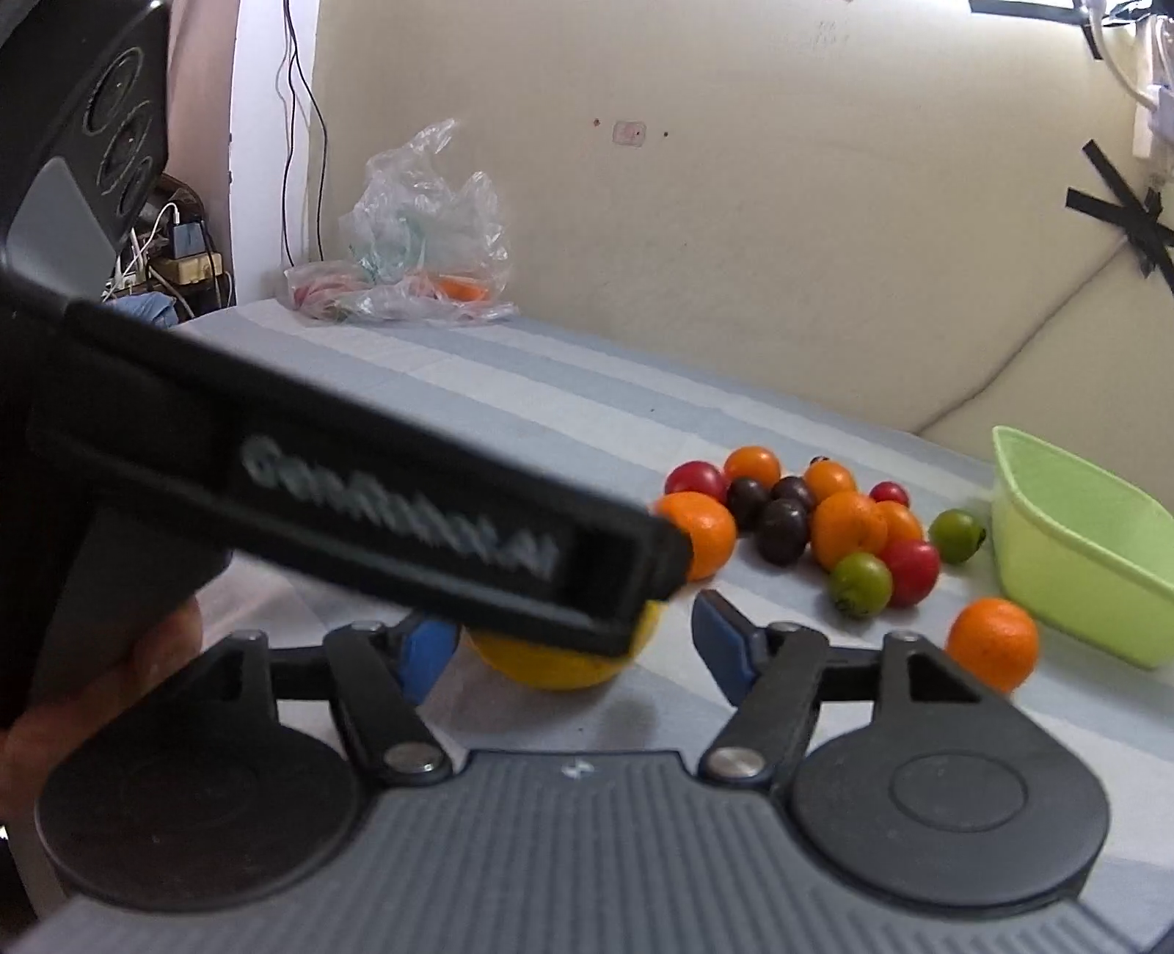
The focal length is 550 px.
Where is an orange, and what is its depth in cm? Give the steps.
Pixel: (706, 518)
Edges: (681, 492), (720, 567)
Size in the image = sqrt((720 - 681)^2 + (567 - 492)^2) = 85 px
Actual size ≈ 3.5 cm
Distance = focal length * actual size / size in the image = 550 * 3.5 / 85 = 22.6 cm
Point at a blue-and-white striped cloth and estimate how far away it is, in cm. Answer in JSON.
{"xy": [601, 415], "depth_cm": 36.5}
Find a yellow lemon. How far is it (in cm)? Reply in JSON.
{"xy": [540, 667], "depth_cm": 15.2}
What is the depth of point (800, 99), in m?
0.37
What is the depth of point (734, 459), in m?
0.28
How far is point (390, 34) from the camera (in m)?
0.56
